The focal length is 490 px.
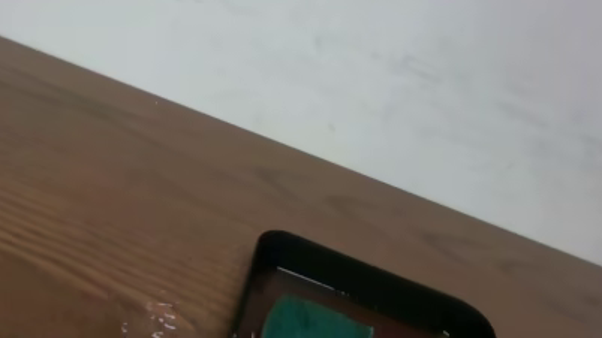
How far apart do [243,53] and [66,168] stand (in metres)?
0.254

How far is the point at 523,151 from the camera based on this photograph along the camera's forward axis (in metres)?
0.603

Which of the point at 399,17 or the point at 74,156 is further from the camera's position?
the point at 399,17

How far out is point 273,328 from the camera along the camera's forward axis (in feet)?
0.970

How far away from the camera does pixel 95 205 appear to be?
379 millimetres

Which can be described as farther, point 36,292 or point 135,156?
point 135,156

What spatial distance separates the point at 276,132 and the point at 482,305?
0.306 meters

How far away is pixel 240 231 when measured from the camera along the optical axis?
1.395 feet

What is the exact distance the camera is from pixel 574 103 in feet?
1.889

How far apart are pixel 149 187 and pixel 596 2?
0.484m

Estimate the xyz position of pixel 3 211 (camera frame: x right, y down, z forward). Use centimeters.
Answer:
(-21.7, 3.1, 33.4)

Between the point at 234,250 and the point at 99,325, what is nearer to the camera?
the point at 99,325

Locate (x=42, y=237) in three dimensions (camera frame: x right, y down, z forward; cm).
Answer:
(-18.4, 4.8, 32.7)

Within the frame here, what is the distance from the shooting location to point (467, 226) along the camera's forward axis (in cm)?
61.2

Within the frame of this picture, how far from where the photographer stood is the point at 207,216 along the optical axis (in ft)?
1.393

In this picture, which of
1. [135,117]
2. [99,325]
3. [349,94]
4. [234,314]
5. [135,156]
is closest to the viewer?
[99,325]

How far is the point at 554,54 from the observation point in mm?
555

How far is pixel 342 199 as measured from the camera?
0.550 m

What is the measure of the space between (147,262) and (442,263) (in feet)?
0.998

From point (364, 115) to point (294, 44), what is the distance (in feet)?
0.390

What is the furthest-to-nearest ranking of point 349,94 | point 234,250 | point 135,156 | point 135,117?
point 349,94 > point 135,117 > point 135,156 > point 234,250

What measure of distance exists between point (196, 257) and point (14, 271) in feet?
0.426

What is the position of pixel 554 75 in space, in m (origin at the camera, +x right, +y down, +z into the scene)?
(0.275, -0.101, 0.564)
